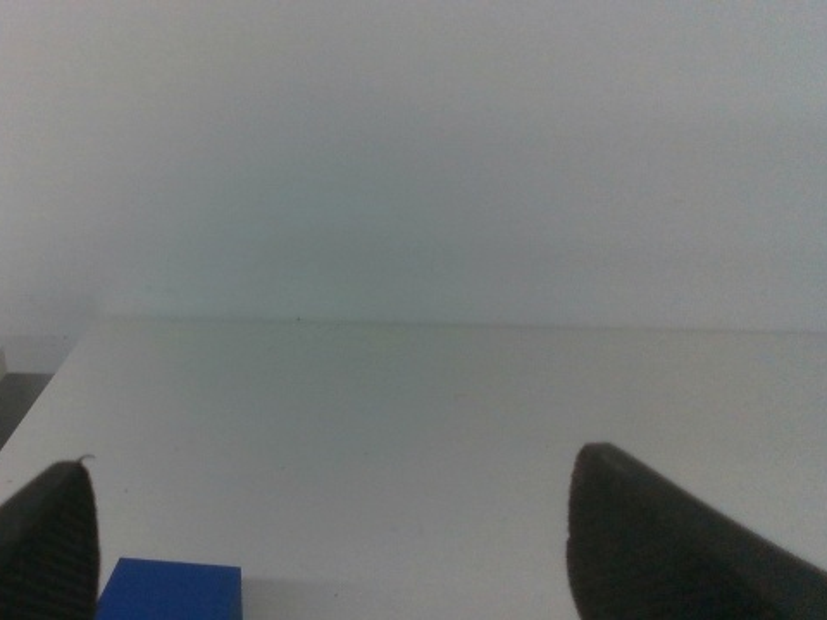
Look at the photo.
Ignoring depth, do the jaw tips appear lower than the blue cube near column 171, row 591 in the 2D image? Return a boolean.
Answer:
False.
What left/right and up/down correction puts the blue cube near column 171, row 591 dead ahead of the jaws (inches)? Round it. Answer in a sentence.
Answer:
2 inches left and 6 inches down should do it.
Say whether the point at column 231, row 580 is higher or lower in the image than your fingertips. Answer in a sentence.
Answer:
In the image, the point at column 231, row 580 appears lower than the fingertips.
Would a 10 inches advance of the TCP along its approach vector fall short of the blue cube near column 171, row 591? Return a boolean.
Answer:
false
